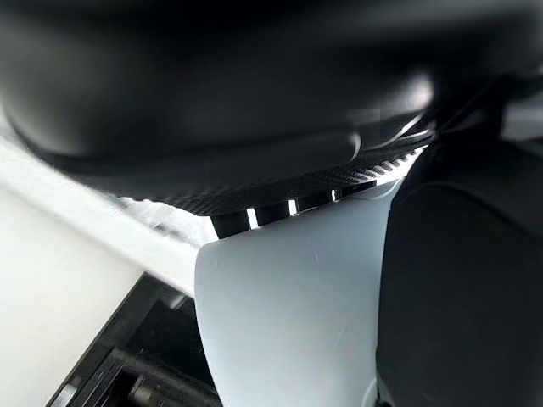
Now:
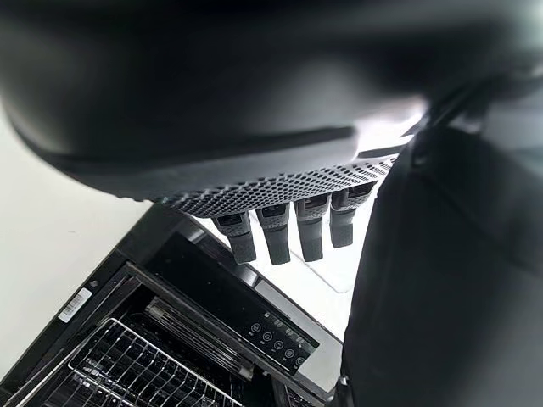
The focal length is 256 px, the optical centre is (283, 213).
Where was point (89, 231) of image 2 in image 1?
[61, 319]
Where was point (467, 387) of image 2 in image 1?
out of view
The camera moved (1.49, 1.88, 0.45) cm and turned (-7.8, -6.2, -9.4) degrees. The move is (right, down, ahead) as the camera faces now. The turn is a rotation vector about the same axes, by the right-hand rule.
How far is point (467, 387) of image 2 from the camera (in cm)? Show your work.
In image 1: out of view, so can't triangulate
Depth by eye ≈ 6.0 cm
